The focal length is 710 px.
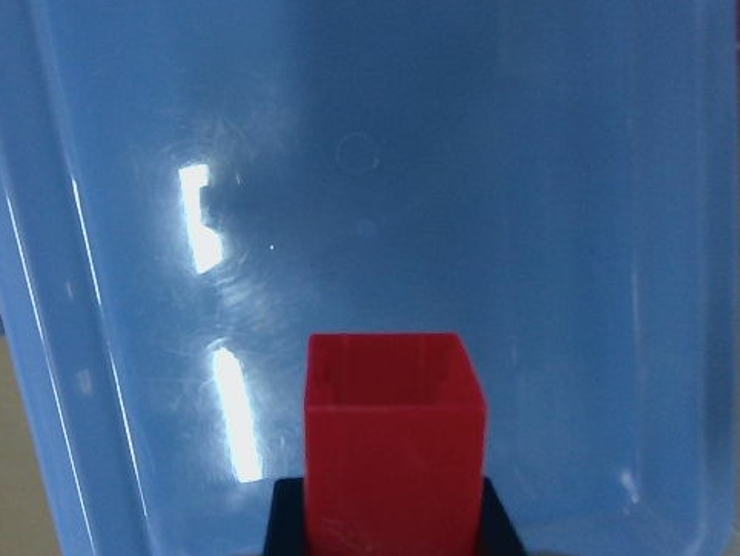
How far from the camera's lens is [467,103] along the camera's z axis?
10.66 inches

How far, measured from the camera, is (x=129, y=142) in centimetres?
25.7

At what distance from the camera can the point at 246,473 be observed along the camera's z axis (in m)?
0.298

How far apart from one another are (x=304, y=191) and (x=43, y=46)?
106 mm

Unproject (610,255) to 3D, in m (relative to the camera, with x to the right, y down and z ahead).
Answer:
(0.097, -0.009, 0.294)

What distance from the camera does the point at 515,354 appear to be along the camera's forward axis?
0.300 meters

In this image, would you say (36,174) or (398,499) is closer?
(398,499)

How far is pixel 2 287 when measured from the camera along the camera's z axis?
240mm

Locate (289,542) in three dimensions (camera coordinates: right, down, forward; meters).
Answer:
(-0.015, 0.048, 0.130)

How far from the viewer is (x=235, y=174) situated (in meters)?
0.266

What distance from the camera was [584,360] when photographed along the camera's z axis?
1.000 feet

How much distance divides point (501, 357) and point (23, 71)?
212 millimetres

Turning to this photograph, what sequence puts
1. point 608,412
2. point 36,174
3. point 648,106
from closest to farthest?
point 36,174
point 648,106
point 608,412

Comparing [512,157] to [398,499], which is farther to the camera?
[512,157]

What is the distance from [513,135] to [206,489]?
0.190 meters

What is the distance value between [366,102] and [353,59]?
1.6 cm

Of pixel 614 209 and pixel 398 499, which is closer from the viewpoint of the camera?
pixel 398 499

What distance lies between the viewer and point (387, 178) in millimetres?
274

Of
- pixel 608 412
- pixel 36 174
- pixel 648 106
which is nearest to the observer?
pixel 36 174

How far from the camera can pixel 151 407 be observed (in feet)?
0.934

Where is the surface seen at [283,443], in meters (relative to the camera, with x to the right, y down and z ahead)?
(-0.036, 0.069, 0.296)

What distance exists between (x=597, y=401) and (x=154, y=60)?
22.6 cm

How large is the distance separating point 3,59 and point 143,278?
91mm
